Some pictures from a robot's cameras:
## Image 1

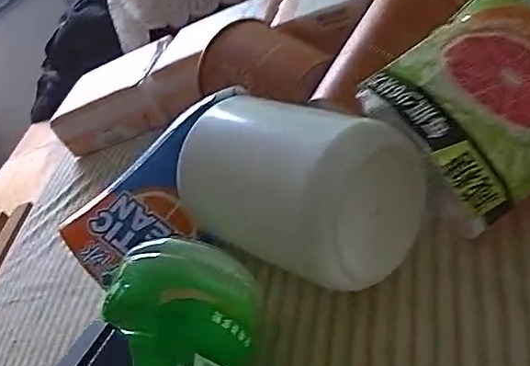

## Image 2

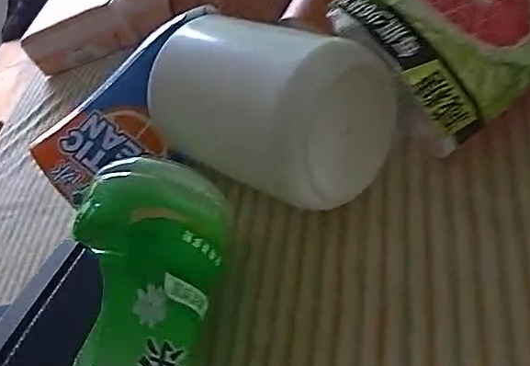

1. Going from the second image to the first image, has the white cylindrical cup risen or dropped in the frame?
dropped
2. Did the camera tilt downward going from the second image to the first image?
no
